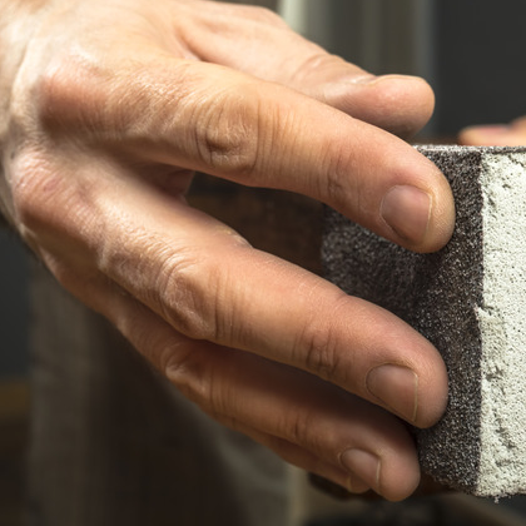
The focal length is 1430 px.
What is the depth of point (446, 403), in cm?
29.4
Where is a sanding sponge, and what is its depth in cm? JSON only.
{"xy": [499, 314], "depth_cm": 27.8}
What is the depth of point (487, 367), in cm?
28.0
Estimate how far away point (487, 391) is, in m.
0.281
